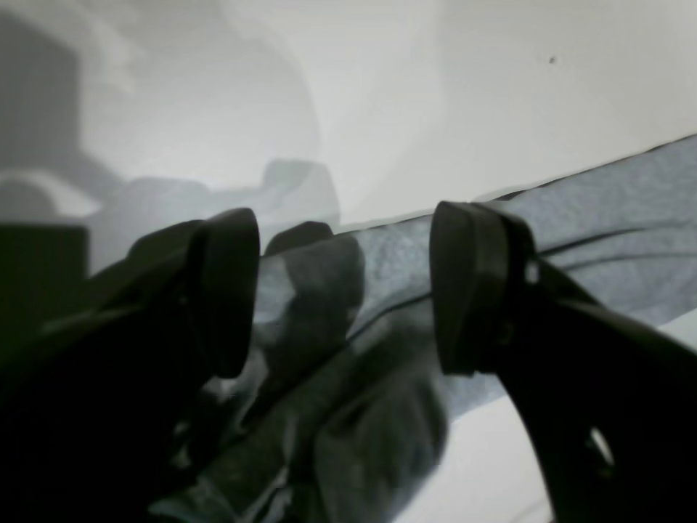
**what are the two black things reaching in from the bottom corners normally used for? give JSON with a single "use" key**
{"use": "gripping and holding objects so they can be picked up and moved"}

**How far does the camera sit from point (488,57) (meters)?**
about 0.213 m

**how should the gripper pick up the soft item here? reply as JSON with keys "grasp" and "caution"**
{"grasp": "pinch a raised fold of the grey fabric between the two fingers", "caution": "close gently and lift slowly so it doesn't snag or slip out"}

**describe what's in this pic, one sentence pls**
Two dark gripper fingers are over a crumpled grey cloth lying on a plain white surface, with shadows falling across the left side.

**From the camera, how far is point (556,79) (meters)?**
about 0.236 m

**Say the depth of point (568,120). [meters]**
about 0.240 m

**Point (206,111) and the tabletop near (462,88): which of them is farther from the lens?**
the tabletop near (462,88)

